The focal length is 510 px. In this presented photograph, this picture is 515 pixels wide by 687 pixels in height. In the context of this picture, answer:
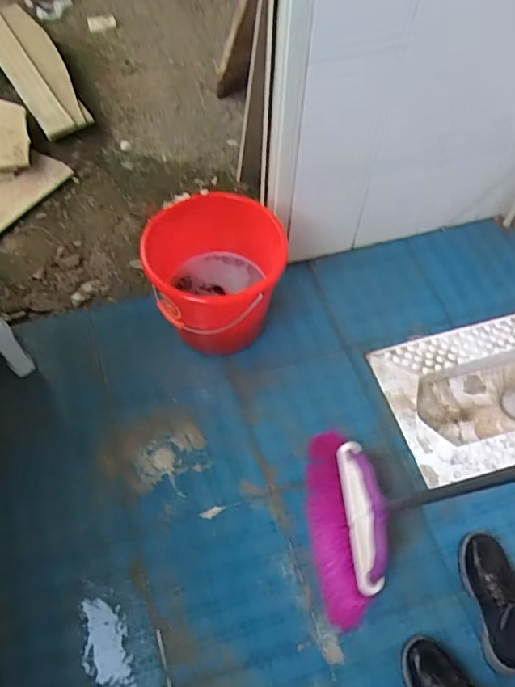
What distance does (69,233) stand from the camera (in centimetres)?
146.8

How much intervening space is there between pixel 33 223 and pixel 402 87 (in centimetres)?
102.8

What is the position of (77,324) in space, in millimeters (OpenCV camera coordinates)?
(-452, -44, 1297)

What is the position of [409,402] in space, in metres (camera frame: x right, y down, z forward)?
(0.355, 0.141, 1.187)

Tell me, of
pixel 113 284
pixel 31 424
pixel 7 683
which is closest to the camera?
pixel 7 683

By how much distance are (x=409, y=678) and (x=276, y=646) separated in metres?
0.251

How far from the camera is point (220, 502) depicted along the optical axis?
3.470ft

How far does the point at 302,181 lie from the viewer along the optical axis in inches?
53.24

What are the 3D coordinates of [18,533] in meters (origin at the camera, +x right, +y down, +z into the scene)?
(-0.489, 0.390, 1.029)

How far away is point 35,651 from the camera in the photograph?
91.2cm

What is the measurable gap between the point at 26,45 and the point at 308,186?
1128 millimetres

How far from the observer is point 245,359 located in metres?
1.228

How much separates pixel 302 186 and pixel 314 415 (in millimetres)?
611

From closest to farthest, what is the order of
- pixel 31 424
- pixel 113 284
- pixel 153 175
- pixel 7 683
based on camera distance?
pixel 7 683 → pixel 31 424 → pixel 113 284 → pixel 153 175

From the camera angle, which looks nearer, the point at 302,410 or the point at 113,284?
the point at 302,410

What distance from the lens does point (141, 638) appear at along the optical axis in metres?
0.923

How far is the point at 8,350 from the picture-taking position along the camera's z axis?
1.122 meters

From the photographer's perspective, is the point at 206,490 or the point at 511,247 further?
the point at 511,247

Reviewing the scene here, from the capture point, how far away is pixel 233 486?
107.3 cm

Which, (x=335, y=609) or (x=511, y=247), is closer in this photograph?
(x=335, y=609)

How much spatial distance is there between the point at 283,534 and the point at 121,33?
71.71 inches

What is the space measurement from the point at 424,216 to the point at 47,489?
1213mm

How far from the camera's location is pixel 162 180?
60.81 inches
